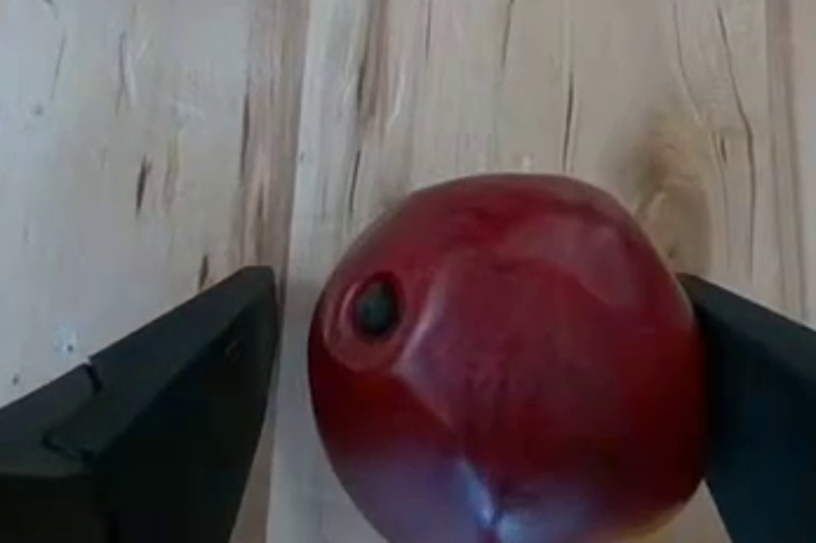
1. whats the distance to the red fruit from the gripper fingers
1.2 inches.
